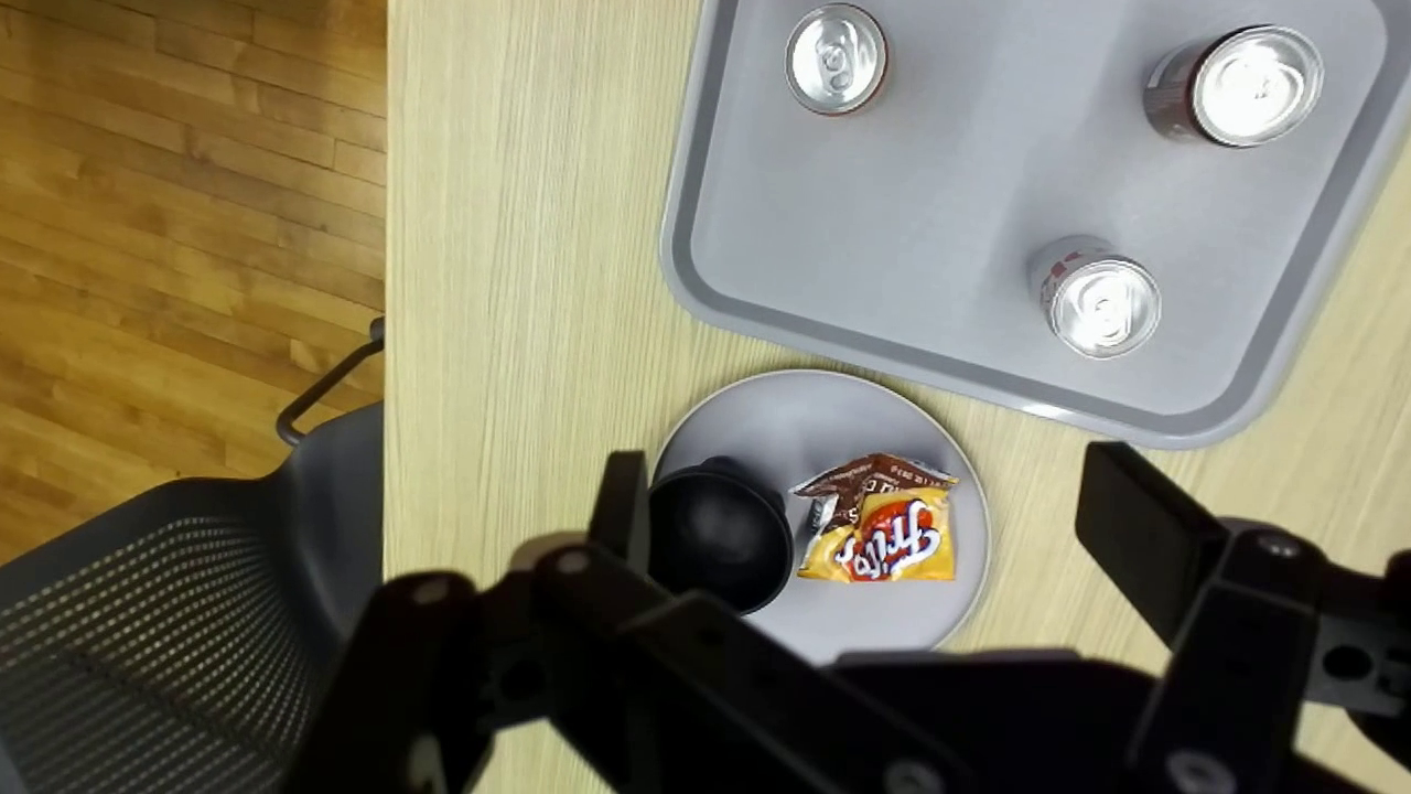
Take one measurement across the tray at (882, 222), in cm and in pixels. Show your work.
True size ≈ 42.5 cm
Edges: (664, 224), (1359, 224)
Size in the image = 1359 − 664 = 695 px
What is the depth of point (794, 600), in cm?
65.6
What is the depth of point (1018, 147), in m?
0.51
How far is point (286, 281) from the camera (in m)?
1.55
